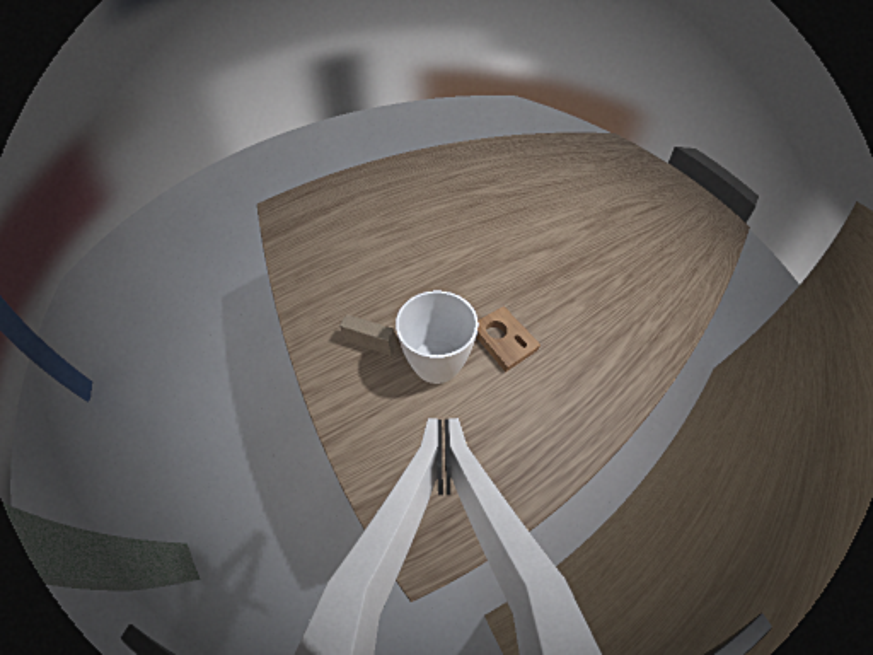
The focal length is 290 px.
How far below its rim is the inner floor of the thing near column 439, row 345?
70 millimetres.
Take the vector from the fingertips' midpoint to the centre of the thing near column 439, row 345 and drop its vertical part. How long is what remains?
118 millimetres.
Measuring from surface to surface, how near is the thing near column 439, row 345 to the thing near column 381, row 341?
17 millimetres.
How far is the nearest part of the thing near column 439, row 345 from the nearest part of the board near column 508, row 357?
26 millimetres.
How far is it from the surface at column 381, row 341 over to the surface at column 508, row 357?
136 millimetres.
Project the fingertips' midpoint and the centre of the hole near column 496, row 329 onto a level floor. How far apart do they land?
165 millimetres.
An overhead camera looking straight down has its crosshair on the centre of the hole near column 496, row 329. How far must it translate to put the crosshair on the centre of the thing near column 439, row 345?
75 millimetres.
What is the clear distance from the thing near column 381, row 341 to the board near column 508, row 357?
86 millimetres.
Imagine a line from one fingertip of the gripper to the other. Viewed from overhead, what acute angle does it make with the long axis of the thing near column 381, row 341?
20 deg.
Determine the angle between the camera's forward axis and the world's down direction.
35 deg.
